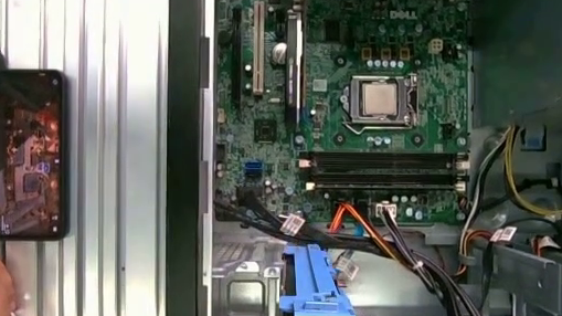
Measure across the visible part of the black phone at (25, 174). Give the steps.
Physical size ~ 16.5 cm
Endpoints: (25, 70), (25, 240)
Size in pixels = 240 - 70 = 170 px
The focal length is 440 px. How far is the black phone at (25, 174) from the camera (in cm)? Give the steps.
Distance from the camera = focal length * physical size / size in pixels = 440 * 16.5 / 170 = 42.7 cm
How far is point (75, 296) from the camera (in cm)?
43.3
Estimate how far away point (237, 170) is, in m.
0.415
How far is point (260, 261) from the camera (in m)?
0.317
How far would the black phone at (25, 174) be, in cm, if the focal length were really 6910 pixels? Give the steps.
Distance from the camera = focal length * physical size / size in pixels = 6910 * 16.5 / 170 = 670.7 cm
